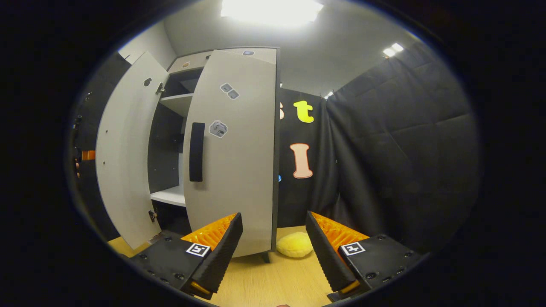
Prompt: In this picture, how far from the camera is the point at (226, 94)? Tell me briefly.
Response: Maybe 32.8cm.

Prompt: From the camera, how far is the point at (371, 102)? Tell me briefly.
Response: About 66.6cm.

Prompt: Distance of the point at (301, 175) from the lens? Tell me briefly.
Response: 98.6cm, roughly.

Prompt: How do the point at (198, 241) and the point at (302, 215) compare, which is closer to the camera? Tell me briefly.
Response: The point at (198, 241) is closest.

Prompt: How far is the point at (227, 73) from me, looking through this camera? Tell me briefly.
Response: It's 32.7cm away.

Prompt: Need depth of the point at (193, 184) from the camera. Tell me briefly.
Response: It's 29.2cm away.

